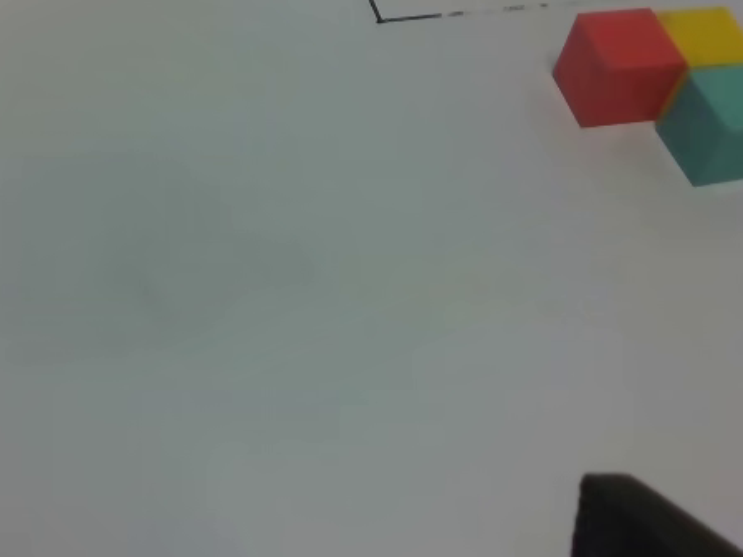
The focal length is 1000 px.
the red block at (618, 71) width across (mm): 62
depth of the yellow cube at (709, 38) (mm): 484
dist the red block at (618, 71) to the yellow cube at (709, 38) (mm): 49
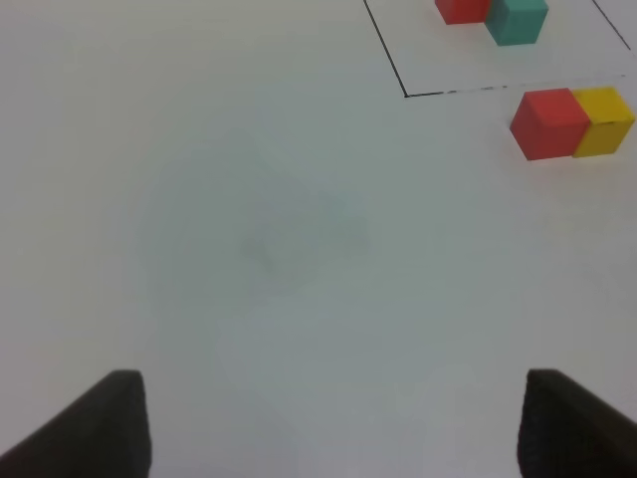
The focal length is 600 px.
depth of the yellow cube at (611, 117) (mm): 477
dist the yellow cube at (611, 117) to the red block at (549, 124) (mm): 48
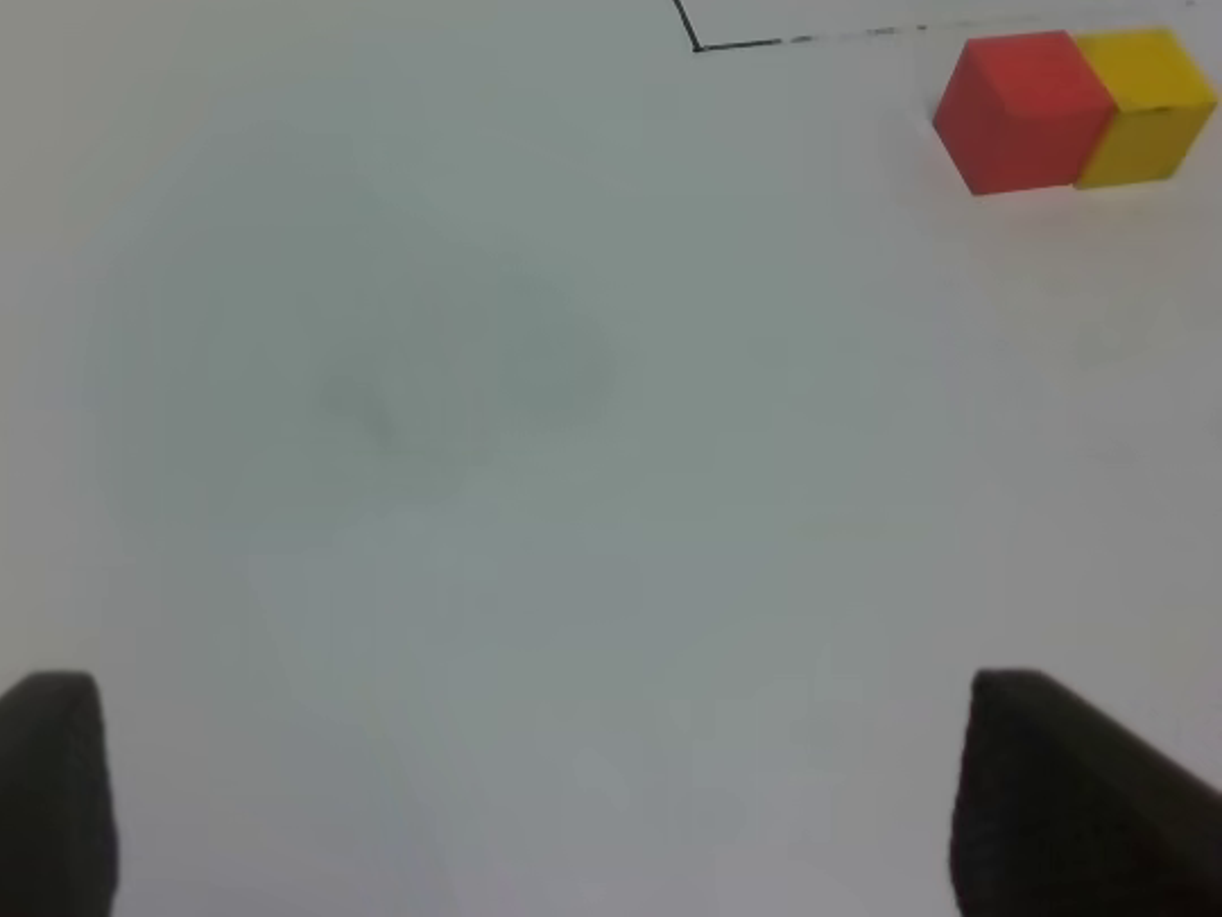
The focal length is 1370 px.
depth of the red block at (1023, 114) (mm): 477
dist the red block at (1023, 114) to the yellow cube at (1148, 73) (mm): 49
